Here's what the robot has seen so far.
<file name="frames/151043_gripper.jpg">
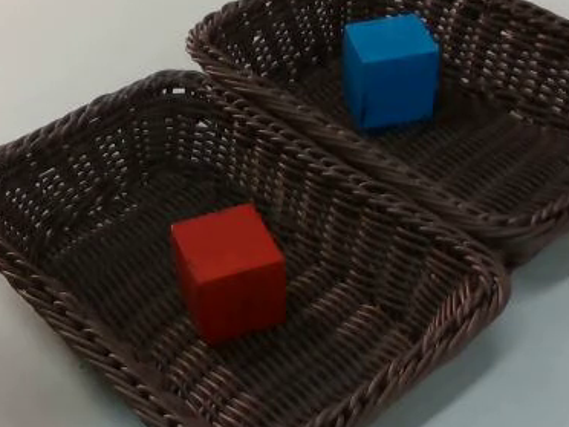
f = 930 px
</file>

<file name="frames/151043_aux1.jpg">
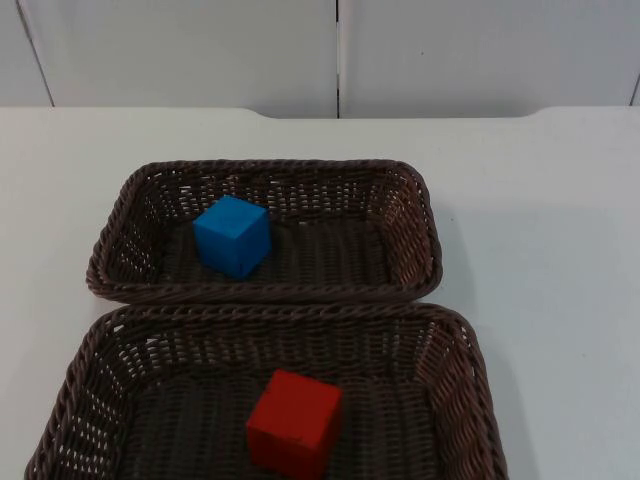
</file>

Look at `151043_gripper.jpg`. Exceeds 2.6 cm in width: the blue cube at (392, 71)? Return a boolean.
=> True
